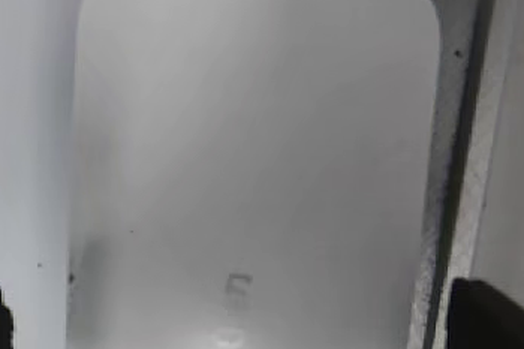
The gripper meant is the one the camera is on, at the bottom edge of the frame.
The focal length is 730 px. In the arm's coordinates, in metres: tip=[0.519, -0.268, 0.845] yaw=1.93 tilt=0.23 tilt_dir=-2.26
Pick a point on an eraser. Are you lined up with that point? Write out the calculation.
Eraser: at (252, 252)
Where the gripper would land: (234, 293)
Offset right in the image: about 0.004 m
Offset up in the image: about 0.008 m
Image right, in the arm's axes = (cos(yaw), sin(yaw)) = (cos(1.93), sin(1.93)) = (-0.352, 0.936)
Image up, in the arm's axes = (-sin(yaw), cos(yaw)) = (-0.936, -0.352)
Move = offset right * image right + offset up * image up = 0.004 * (-0.352, 0.936) + 0.008 * (-0.936, -0.352) = (-0.009, 0.001) m
Target = tip + move = (0.519, -0.268) + (-0.009, 0.001) = (0.510, -0.267) m
Distance to move = sqrt((-0.009)^2 + 0.001^2) = 0.009 m
Lined up (within 0.02 m)? 0.009 < 0.02, so yes
